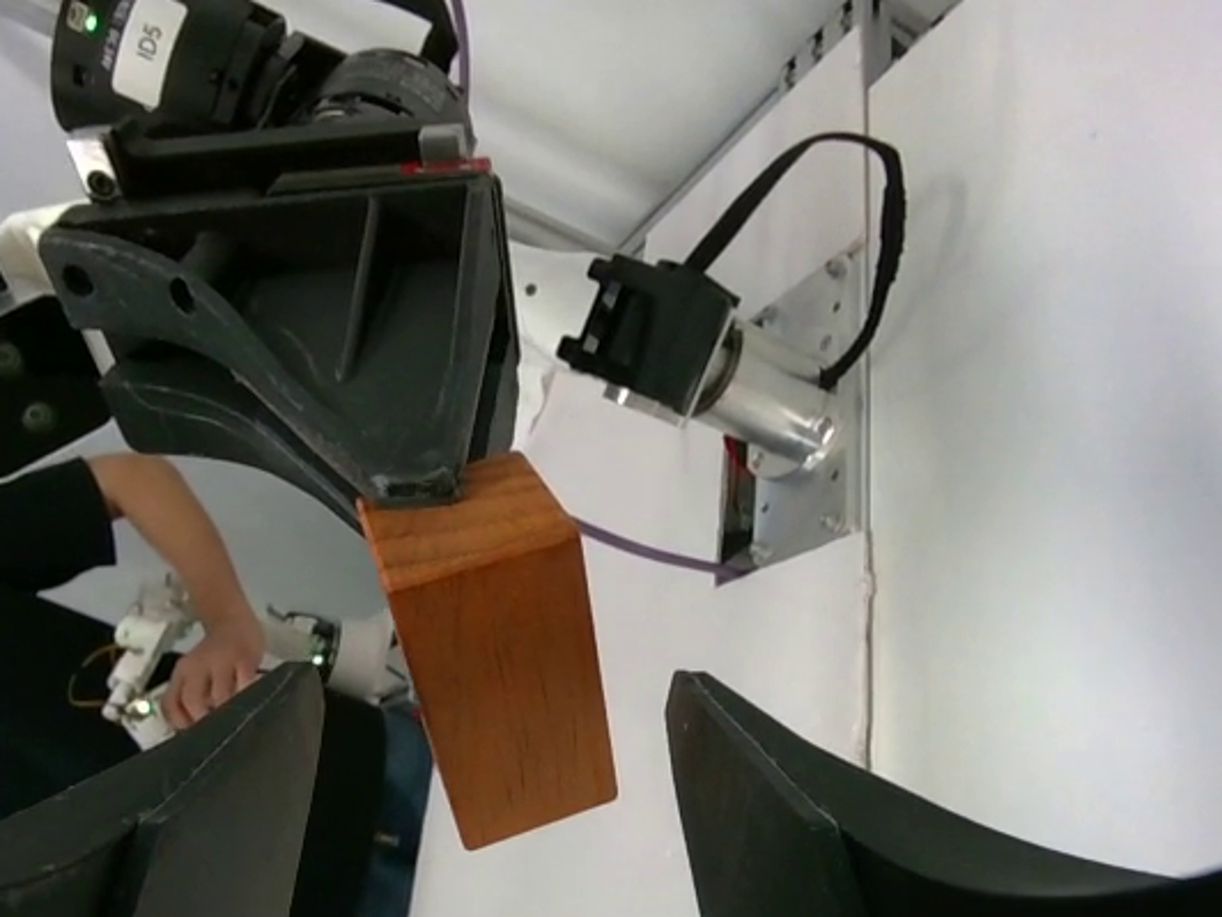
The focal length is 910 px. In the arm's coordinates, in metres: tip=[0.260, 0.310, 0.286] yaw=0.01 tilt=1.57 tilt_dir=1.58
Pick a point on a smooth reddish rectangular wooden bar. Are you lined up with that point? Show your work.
Smooth reddish rectangular wooden bar: pixel (483, 582)
Going straight down, the gripper lands at: (528, 701)
Offset right in the picture ≈ 0.021 m (measured in the arm's xy plane; from this camera angle, the point appears left of the landing spot)
Offset up in the picture ≈ 0.003 m
Picture right, in the arm's axes = (cos(yaw), sin(yaw)) = (cos(0.01), sin(0.01)) = (1.000, 0.010)
Picture up, in the arm's axes = (-sin(yaw), cos(yaw)) = (-0.010, 1.000)
Move = offset right · picture right + offset up · picture up = 0.021 · (1.000, 0.010) + 0.003 · (-0.010, 1.000) = (0.021, 0.003) m
New position = tip + move = (0.260, 0.310) + (0.021, 0.003) = (0.281, 0.313) m
Distance to move = √(0.021² + 0.003²) = 0.021 m
Lined up (within 0.02 m)? 0.021 ≥ 0.02, so no
